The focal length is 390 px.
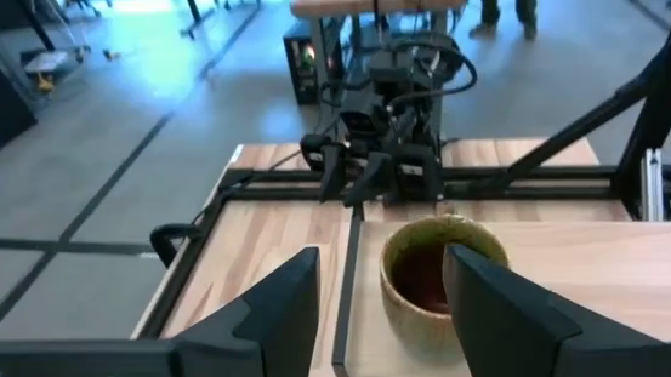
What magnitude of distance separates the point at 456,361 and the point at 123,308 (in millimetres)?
1677

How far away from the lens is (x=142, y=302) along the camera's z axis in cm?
166.1

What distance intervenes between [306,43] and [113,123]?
61.98 inches

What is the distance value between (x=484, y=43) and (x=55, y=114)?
3.53m

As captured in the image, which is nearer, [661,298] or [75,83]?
[661,298]

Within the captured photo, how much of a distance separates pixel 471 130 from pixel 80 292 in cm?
218.0

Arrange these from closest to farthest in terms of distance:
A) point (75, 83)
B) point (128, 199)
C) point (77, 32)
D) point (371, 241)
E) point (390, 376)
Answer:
point (390, 376) < point (371, 241) < point (128, 199) < point (75, 83) < point (77, 32)

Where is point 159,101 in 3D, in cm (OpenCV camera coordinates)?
(-138.5, -68.8, 312.1)

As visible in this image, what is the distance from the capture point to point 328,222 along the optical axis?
721 millimetres

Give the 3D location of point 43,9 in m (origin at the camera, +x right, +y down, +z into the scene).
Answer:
(-2.975, -1.827, 4.045)

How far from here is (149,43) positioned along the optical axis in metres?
4.17

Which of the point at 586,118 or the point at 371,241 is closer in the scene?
the point at 371,241

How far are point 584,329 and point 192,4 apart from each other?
5.11m

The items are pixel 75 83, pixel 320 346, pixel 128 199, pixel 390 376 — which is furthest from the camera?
pixel 75 83

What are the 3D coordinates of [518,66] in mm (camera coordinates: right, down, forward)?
(1349, -902, 2859)

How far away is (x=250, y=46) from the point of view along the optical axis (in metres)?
3.76

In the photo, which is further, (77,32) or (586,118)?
(77,32)

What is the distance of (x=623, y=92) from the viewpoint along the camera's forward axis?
1.833 ft

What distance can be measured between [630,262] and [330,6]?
5.532 ft

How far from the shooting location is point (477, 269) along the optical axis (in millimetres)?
86

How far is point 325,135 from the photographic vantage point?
553 mm

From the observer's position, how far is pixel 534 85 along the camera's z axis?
2.62 m

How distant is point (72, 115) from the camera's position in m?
3.12
